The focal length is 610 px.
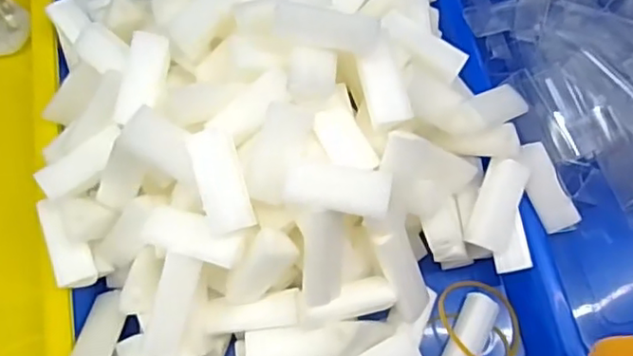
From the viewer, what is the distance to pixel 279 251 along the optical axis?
0.27 meters

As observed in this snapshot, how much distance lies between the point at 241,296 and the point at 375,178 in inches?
3.44

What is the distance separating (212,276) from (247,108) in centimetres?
8.7

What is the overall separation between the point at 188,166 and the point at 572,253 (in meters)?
0.21

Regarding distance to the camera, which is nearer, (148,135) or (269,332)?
(148,135)

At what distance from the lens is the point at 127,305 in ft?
0.94

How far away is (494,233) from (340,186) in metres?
0.09

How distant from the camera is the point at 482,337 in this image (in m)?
0.31

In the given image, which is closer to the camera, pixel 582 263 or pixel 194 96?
pixel 194 96

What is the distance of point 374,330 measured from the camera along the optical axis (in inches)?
11.26

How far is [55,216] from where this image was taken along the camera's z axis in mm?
289

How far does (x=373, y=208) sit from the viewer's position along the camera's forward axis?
25.9 cm

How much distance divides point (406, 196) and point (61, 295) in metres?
0.17

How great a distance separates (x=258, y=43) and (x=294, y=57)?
1.8cm

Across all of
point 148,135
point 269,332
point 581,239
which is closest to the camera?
point 148,135

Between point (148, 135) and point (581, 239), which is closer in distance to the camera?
point (148, 135)

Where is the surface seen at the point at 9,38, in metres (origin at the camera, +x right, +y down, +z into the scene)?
(-0.189, -0.086, 0.382)

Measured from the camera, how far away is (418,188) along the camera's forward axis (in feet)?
0.92

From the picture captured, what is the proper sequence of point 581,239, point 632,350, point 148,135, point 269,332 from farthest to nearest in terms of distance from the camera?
point 581,239, point 269,332, point 148,135, point 632,350

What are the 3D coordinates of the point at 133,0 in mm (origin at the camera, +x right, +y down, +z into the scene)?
(-96, -93, 323)

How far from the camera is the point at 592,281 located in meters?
0.33

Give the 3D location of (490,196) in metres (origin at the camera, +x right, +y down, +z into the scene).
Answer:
(0.086, 0.010, 0.300)

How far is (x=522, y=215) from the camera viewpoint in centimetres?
30.8
